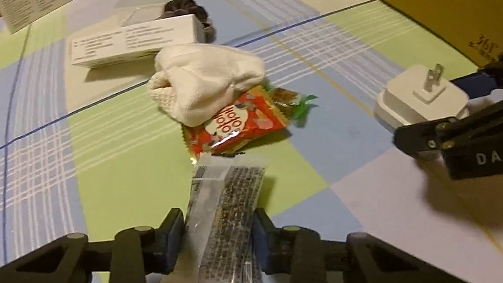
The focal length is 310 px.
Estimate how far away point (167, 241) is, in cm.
11.0
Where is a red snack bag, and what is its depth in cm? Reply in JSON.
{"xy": [239, 128], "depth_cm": 20.0}
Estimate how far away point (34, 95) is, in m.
0.290
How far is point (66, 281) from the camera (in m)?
0.066
